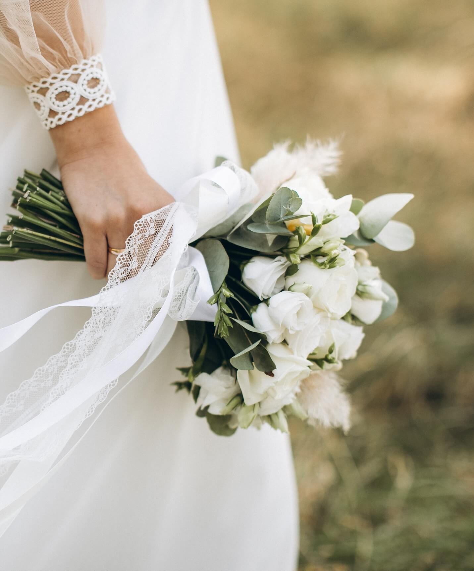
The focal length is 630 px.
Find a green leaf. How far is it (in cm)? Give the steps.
Pixel: (256, 240)
Endpoints: (228, 235), (286, 245)
Size in the image = sqrt((286 - 228)**2 + (245 - 235)**2) = 59 px
Real size ~ 4.8 cm
Distance = focal length * real size / size in the image = 630 * 4.8 / 59 = 51.3 cm
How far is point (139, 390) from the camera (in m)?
0.58
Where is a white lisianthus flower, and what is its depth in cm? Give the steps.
Pixel: (367, 289)
Endpoints: (364, 249), (369, 323)
Size in the image = sqrt((369 - 364)**2 + (323 - 249)**2) = 74 px
Real size ~ 6.7 cm
Distance = focal length * real size / size in the image = 630 * 6.7 / 74 = 57.0 cm
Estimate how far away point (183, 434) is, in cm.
62.7
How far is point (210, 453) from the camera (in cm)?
64.5
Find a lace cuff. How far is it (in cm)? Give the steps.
Pixel: (71, 92)
Endpoints: (34, 108), (106, 76)
Size in the image = sqrt((106 - 34)**2 + (108 - 76)**2) = 79 px
Real size ~ 6.5 cm
Distance = focal length * real size / size in the image = 630 * 6.5 / 79 = 51.8 cm
